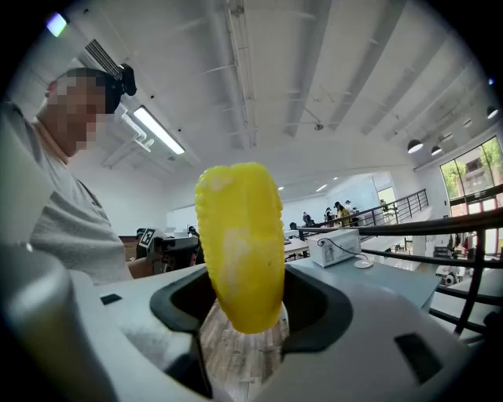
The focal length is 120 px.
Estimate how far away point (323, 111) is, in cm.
237.8
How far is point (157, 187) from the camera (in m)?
2.798
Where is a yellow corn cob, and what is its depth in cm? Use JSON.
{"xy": [238, 204], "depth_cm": 6.4}
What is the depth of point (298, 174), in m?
2.956
